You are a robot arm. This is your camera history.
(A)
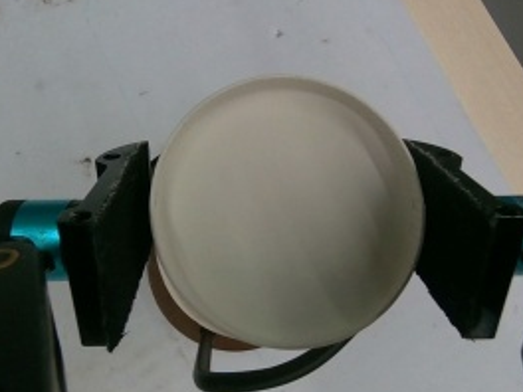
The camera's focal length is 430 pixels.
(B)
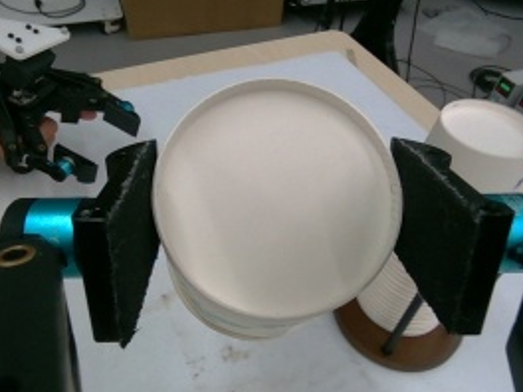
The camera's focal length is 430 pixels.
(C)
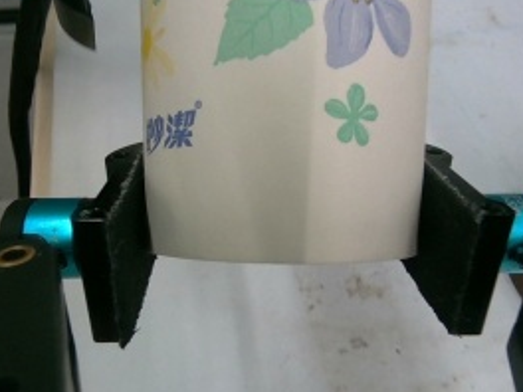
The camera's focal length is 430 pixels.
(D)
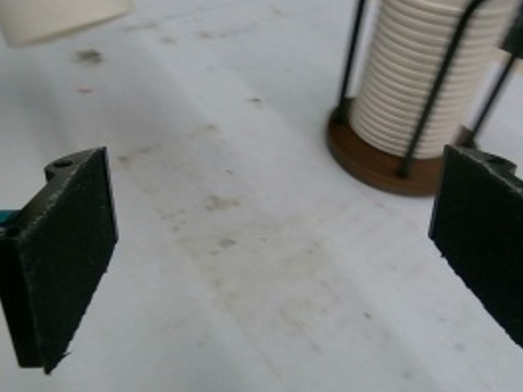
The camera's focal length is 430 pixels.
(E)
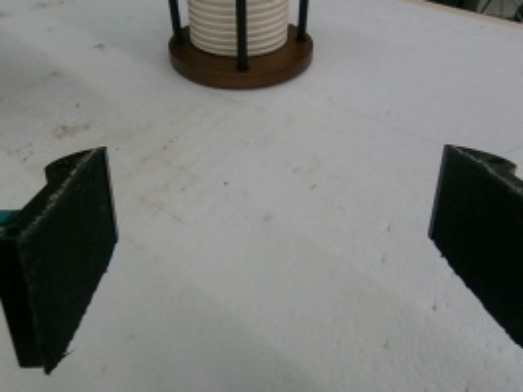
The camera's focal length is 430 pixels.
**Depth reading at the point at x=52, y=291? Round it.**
Estimated at 7 centimeters.

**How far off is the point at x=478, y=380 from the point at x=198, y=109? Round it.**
I'd say 20 centimeters.

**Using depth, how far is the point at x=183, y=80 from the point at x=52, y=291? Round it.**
Straight line: 24 centimeters.

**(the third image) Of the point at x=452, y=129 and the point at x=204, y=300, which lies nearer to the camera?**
That would be the point at x=204, y=300.

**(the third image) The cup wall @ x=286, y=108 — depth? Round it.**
Roughly 7 centimeters.

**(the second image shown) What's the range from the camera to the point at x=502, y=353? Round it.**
I'd estimate 35 centimeters.

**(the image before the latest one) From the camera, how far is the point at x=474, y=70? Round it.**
The camera is 25 centimeters from the point at x=474, y=70.

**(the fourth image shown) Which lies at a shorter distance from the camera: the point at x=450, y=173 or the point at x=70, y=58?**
It's the point at x=450, y=173.

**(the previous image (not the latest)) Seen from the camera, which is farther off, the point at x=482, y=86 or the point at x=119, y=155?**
The point at x=482, y=86 is the more distant one.

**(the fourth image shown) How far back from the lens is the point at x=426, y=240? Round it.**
It's roughly 25 centimeters from the lens.

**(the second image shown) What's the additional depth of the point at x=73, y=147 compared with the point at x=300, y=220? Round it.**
38 centimeters, approximately.

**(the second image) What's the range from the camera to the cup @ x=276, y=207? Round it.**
Its depth is about 10 centimeters.

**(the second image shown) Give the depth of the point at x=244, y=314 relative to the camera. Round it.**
Looks like 9 centimeters.

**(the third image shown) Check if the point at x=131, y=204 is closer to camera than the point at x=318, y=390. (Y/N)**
Y

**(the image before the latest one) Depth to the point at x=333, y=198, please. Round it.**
Around 27 centimeters.

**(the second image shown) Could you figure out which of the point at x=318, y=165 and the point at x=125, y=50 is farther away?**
The point at x=125, y=50, by depth.

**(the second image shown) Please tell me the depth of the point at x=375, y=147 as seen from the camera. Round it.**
Close to 10 centimeters.

